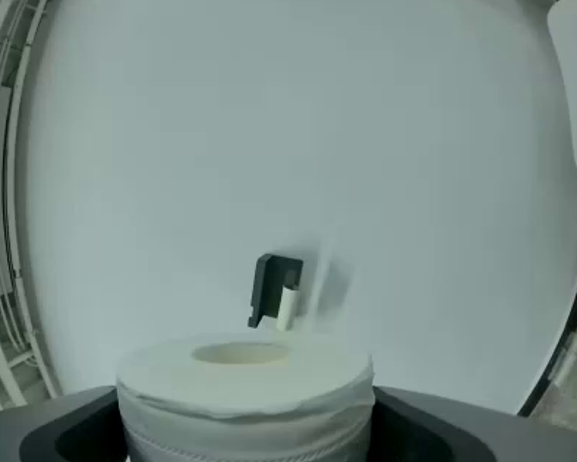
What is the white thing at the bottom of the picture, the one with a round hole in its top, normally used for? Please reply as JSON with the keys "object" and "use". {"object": "toilet paper roll", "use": "wiping and cleaning oneself after using the toilet"}
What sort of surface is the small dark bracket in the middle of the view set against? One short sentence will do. It is set against a plain, smooth, pale surface that looks like a wall or panel.
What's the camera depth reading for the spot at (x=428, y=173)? 26.2 cm
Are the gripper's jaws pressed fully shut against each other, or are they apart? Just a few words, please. Apart, with something between them
